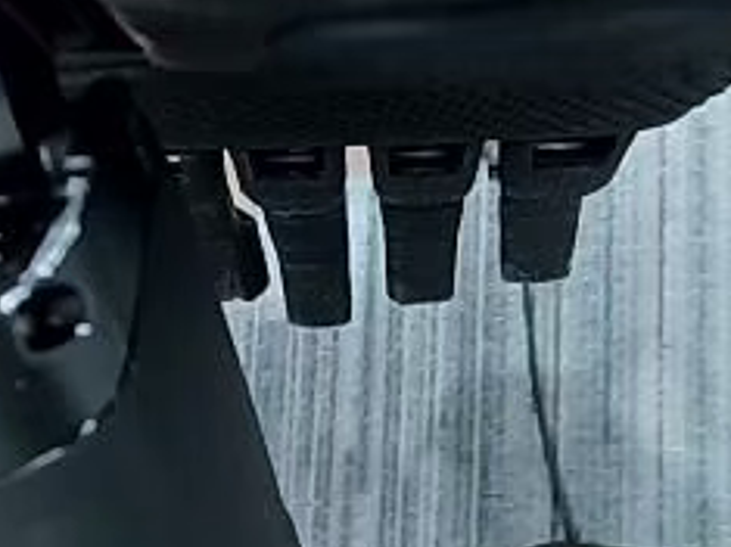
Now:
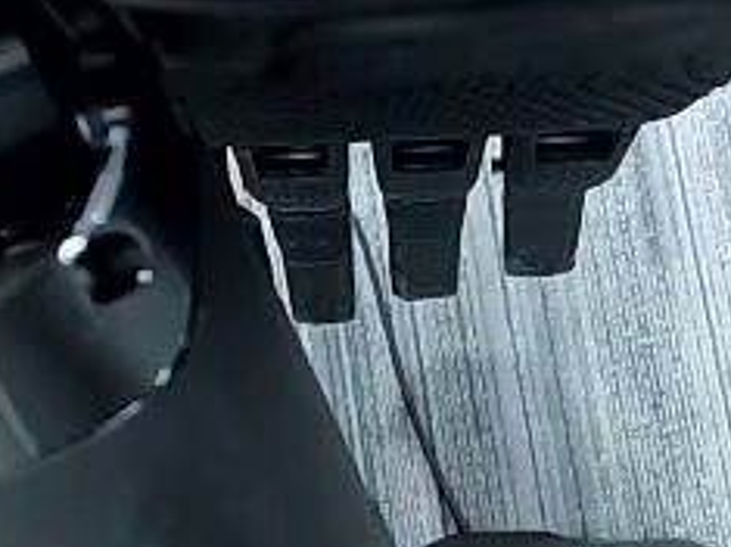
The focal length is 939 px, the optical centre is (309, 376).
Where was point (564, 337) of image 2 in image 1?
[716, 358]
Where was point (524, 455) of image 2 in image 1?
[650, 473]
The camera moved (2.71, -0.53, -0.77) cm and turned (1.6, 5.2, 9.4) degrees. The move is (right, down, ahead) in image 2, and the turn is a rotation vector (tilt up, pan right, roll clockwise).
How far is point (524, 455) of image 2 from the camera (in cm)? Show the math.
Same point in image 1: (650, 473)
Lens distortion: small
With the camera's turn undone = (650, 473) rotated by (-1.6, -5.2, -9.4) degrees = (570, 448)
Disparity in x = 570 - 524 = 46 px
Pixels from centre = 570 - 309 = 261 px
Depth = (focal length * move right - pixels from centre * move ahead) / disparity = (939 * 2.71 - 261 * (-0.77)) / 46 = (2544.69 - (-200.97)) / 46 = 2745.66 / 46 = 59.7 cm
